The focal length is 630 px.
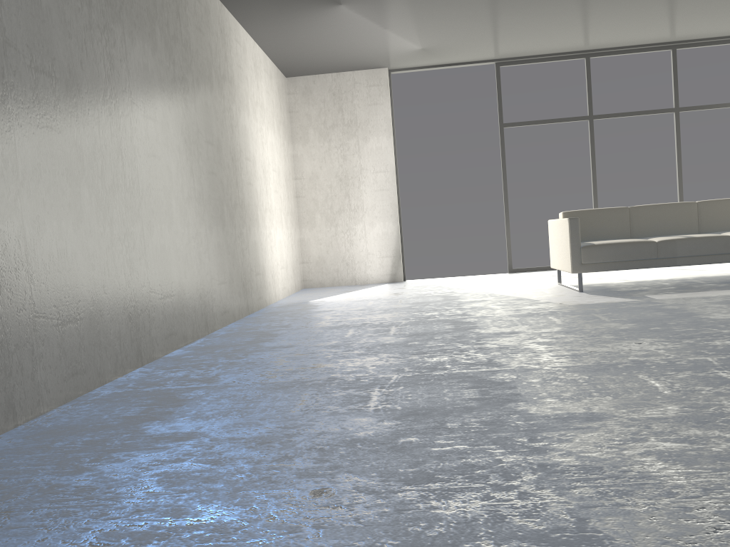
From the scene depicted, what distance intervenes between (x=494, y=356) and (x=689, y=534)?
1.66 metres

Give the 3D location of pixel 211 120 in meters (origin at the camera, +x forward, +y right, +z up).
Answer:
(4.54, -1.10, 1.10)

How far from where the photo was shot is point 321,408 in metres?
2.13

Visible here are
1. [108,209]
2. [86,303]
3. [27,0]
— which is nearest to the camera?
[27,0]

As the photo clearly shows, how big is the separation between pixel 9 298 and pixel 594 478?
195cm

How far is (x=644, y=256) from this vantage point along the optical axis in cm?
490

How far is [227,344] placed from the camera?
3.69 metres

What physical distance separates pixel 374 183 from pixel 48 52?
508 cm

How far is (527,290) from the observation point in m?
5.39

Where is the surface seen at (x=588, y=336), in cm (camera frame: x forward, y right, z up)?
(307, 108, -31)

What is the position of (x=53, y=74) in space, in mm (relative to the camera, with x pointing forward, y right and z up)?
(2559, -1262, 806)

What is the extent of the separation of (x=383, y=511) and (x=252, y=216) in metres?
4.43

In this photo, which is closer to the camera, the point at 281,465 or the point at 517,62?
the point at 281,465

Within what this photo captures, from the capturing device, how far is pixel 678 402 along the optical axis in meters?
1.89

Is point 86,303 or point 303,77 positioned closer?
point 86,303

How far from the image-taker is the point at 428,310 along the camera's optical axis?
4.58 meters

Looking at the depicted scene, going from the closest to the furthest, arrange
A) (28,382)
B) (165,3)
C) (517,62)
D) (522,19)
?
(28,382)
(165,3)
(522,19)
(517,62)

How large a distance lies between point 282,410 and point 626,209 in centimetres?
433

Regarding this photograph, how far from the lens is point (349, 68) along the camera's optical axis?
7.22 metres

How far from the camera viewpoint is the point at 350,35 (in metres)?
6.08

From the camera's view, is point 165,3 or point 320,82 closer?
point 165,3

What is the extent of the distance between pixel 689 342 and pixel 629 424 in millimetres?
1247

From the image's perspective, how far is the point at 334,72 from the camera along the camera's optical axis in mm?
7355
